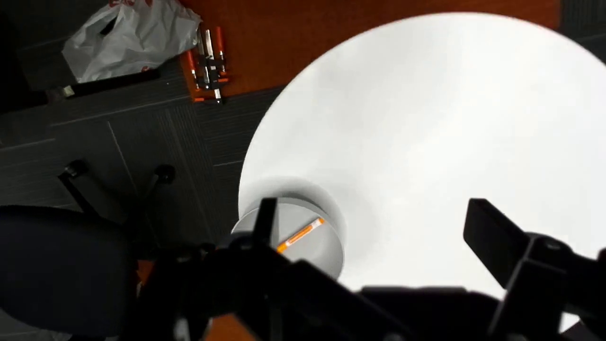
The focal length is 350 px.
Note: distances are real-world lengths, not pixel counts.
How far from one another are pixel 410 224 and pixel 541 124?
22.5 centimetres

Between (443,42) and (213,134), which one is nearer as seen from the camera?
(443,42)

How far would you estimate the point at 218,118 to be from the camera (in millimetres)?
1296

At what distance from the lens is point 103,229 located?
99.4cm

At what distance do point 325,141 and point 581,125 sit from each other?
34.3 cm

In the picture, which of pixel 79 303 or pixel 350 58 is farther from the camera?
pixel 79 303

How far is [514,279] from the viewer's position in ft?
0.30

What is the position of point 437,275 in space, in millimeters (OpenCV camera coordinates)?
(216, 172, 571)

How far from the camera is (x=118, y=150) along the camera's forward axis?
1.38 meters

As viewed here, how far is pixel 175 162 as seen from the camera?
1375mm

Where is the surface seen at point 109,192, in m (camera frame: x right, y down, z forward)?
(-0.823, 0.090, 1.455)

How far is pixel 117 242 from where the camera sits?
989mm

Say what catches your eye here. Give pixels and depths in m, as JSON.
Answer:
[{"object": "bowl", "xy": [327, 252], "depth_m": 0.536}]

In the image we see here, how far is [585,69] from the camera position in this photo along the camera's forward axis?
1.453 feet

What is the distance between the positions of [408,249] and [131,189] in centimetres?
125.0

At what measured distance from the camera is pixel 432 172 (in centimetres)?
50.9

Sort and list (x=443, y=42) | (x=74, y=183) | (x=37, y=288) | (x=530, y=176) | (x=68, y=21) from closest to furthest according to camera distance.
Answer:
1. (x=443, y=42)
2. (x=530, y=176)
3. (x=37, y=288)
4. (x=68, y=21)
5. (x=74, y=183)

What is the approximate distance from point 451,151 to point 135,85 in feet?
3.87
